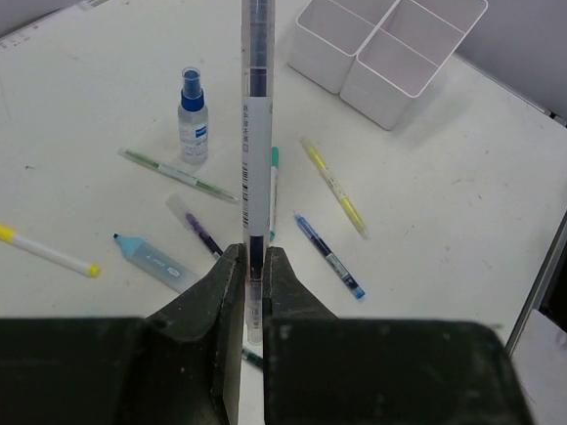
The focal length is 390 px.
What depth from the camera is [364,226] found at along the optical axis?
460 mm

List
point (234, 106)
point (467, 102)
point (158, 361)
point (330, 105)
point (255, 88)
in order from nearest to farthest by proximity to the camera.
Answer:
point (158, 361) → point (255, 88) → point (234, 106) → point (330, 105) → point (467, 102)

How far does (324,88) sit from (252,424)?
17.15 inches

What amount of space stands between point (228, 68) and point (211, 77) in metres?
0.03

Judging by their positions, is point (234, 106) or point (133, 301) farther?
point (234, 106)

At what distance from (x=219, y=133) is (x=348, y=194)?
180mm

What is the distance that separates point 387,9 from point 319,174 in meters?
0.25

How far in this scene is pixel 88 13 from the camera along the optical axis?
1.771ft

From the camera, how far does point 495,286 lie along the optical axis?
46.1 cm

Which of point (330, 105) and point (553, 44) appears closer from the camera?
point (330, 105)

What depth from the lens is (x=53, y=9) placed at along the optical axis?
54.7 centimetres

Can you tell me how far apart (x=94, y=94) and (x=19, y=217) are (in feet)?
0.60

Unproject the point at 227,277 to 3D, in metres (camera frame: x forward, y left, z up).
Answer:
(0.105, 0.016, -0.018)

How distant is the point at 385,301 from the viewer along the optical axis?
426mm

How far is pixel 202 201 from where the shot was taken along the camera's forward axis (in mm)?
439

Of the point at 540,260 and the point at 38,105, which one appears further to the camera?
the point at 540,260

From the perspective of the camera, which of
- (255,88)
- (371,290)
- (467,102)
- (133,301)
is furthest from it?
(467,102)

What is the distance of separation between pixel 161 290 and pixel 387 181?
1.009ft

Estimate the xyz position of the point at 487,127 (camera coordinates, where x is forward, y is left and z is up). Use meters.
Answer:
(0.583, -0.306, 0.128)

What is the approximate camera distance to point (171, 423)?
0.168 feet

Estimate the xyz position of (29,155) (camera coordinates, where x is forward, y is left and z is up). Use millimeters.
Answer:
(424, 289, 65)

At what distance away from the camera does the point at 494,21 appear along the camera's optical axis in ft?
2.07

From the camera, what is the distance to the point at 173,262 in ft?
1.28
